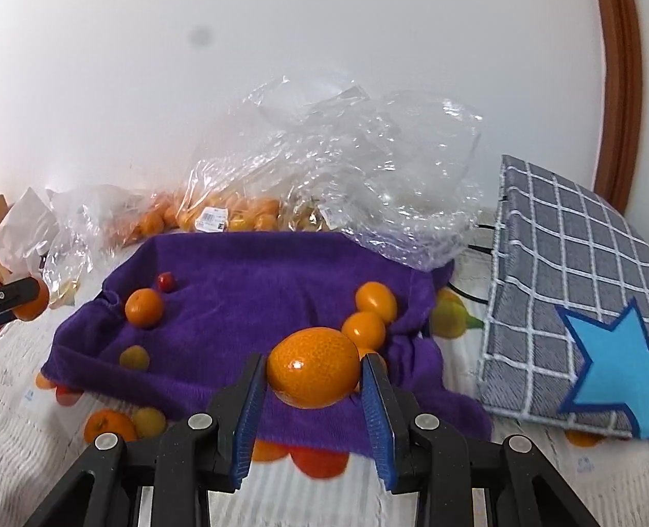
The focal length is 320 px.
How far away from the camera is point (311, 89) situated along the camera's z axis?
1.385 ft

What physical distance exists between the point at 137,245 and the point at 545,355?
52.9 cm

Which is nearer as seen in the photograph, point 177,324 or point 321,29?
point 177,324

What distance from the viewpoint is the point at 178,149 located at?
49.3 centimetres

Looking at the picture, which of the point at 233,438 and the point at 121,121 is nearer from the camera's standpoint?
the point at 233,438

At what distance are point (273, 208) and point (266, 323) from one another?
7.66 inches

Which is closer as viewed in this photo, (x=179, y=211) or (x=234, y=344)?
(x=234, y=344)

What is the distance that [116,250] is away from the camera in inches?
15.74

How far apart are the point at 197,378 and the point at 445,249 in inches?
9.61

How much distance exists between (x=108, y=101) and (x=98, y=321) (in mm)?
453

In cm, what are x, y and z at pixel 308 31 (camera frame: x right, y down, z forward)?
(-2.0, -33.9, 37.1)

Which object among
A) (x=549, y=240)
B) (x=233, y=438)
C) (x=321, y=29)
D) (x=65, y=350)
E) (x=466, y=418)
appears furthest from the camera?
(x=321, y=29)

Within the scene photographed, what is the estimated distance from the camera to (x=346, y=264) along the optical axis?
33.0cm

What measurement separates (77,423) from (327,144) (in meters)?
0.413

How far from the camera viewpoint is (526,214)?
0.288 m

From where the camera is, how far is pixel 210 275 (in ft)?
1.143

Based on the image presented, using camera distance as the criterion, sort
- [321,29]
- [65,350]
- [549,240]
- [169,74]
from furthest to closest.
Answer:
[169,74] → [321,29] → [549,240] → [65,350]

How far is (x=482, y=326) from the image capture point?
0.259 metres

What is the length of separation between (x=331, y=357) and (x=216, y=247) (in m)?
0.290

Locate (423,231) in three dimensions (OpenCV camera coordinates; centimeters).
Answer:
(10.0, -3.3, 30.7)

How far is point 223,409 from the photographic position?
0.078 metres

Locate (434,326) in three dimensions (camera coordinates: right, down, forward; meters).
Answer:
(0.098, 0.055, 0.267)

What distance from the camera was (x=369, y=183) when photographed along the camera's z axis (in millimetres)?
354
